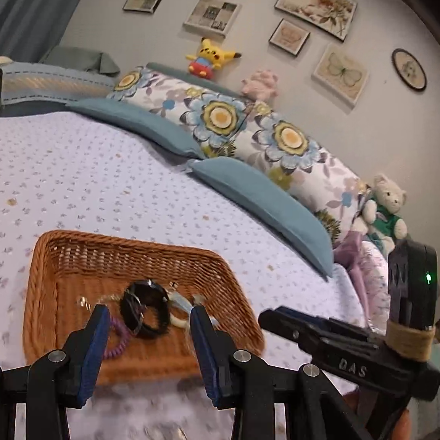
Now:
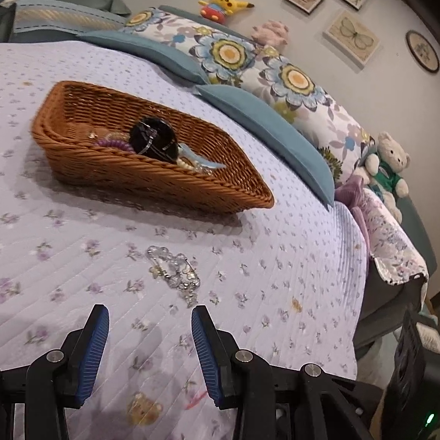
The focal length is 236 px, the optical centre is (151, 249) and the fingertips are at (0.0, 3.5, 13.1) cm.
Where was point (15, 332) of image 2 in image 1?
out of view
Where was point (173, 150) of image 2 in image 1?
[165, 313]
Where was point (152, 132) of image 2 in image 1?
[142, 308]
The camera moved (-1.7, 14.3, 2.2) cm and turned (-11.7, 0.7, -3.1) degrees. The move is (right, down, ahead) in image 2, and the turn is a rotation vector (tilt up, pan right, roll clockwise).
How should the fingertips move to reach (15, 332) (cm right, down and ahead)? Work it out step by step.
In image 1: out of view, so can't triangulate
Depth ≈ 11.8 cm
Right of the camera ≈ -8.2 cm
Down from the camera ≈ 5.0 cm
From the fingertips = (right, down, depth) − fingertips = (-8.2, 5.0, 11.8) − (0.0, 3.5, 13.1) = (-8.2, 1.5, -1.3) cm
If I closed now, would that point be between the fingertips? no
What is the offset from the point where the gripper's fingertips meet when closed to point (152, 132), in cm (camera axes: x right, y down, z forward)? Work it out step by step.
In image 1: (142, 308)
Lens distortion: too large to triangulate
Depth ≈ 24.4 cm
Right of the camera ≈ 0.0 cm
Down from the camera ≈ -13.2 cm
From the fingertips = (right, down, depth) − fingertips = (0.0, -13.2, 24.4) − (0.0, 3.5, 13.1) = (0.0, -16.7, 11.3) cm
If I closed now, would that point be between the fingertips? no
